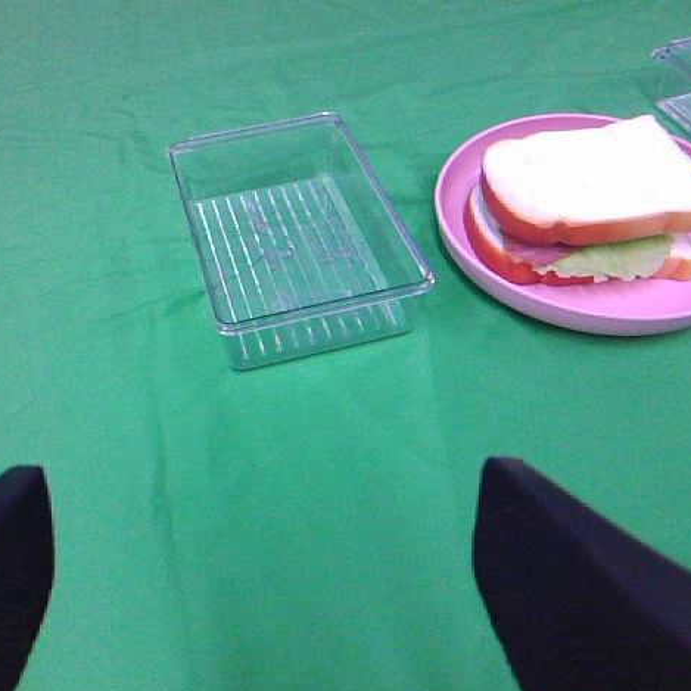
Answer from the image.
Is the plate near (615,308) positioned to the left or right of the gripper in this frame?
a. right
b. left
a.
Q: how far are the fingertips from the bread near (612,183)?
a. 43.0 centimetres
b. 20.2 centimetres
a.
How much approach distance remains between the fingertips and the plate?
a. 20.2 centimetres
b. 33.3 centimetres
b.
